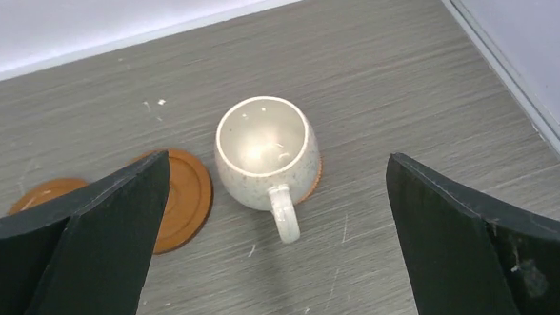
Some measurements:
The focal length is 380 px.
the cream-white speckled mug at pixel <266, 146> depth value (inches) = 14.0
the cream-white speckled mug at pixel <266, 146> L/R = left
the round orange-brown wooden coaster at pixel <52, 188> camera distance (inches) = 15.4
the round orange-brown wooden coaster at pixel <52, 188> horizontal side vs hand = left
